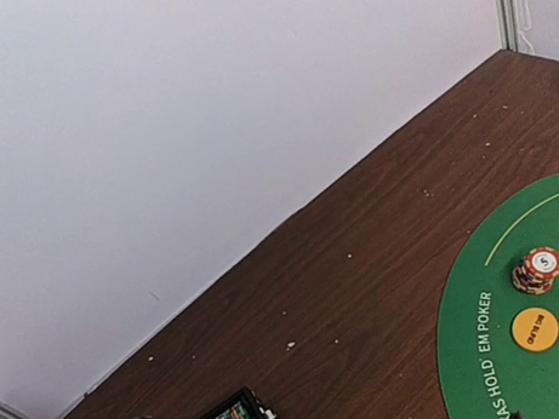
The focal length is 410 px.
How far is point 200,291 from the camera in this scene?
1.928ft

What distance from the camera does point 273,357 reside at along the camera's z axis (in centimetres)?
44.9

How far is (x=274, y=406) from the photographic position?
1.321ft

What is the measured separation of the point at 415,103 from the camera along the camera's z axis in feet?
2.261

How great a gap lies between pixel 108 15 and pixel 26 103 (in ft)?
0.433

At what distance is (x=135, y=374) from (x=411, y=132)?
574 millimetres

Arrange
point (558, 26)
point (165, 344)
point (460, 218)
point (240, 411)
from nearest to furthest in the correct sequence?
point (240, 411), point (460, 218), point (165, 344), point (558, 26)

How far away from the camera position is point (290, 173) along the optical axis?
605mm

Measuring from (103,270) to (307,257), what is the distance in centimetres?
27.5

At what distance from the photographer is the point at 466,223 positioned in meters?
0.474

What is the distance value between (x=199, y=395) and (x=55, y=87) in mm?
392

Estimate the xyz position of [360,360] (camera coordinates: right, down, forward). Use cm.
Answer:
(8.4, 15.9, 40.3)

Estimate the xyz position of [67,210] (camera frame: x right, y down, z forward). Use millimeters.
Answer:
(-259, -3, 454)

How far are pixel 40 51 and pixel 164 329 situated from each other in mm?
399

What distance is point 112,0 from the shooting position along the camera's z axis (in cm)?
39.5

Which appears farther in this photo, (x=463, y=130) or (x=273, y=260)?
(x=463, y=130)

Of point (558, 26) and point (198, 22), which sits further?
point (558, 26)

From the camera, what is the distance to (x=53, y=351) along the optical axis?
1.628 ft

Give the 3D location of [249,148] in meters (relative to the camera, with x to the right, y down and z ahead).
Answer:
(-0.042, -0.084, 0.556)

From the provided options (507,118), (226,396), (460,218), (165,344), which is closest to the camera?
(226,396)

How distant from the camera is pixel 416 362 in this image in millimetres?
373

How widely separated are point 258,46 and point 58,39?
25.1cm
